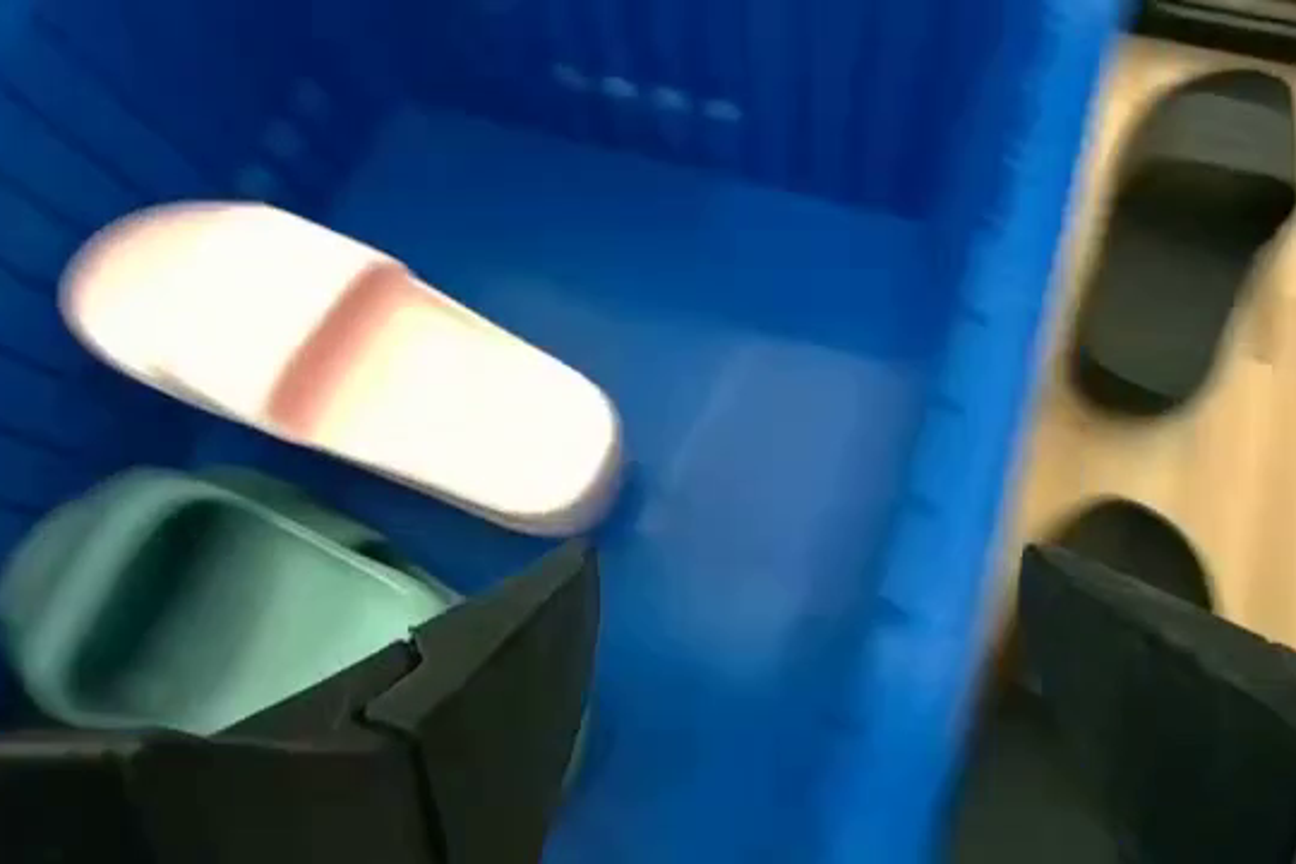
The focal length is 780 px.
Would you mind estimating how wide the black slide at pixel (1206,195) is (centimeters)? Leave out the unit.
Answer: 8.2
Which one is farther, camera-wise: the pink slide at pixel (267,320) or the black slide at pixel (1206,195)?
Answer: black slide
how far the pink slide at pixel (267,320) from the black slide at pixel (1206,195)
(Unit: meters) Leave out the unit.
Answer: 0.475
